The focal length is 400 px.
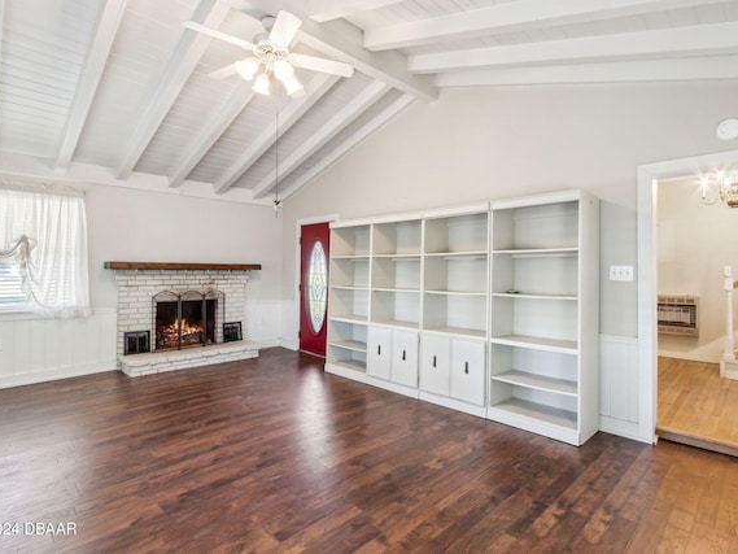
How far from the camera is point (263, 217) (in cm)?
706

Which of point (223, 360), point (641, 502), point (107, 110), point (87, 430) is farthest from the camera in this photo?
point (223, 360)

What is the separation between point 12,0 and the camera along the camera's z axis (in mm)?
3032

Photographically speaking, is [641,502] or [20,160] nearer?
[641,502]

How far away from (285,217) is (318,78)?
10.6 feet

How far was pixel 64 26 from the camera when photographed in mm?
3278

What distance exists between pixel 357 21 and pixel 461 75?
54.9 inches

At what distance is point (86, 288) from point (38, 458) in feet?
9.31

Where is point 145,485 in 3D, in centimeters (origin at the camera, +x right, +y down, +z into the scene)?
(-138, 130, 257)

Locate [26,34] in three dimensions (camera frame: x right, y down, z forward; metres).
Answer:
(-2.69, -1.91, 3.31)

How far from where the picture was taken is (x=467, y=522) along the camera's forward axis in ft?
7.07

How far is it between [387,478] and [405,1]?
3453 mm

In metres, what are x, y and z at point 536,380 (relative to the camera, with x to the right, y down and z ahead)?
(1.50, 0.93, 3.56)

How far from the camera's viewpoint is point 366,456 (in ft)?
9.62

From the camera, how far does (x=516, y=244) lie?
12.9ft

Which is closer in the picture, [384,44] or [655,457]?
[655,457]

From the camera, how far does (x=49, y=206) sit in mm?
5007

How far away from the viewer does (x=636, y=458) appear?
2855 millimetres

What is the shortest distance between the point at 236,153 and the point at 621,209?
472cm

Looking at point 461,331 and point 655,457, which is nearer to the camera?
point 655,457

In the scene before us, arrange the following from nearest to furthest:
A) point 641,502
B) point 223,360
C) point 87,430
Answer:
point 641,502 < point 87,430 < point 223,360

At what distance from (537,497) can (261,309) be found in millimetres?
5470

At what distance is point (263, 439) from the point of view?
128 inches
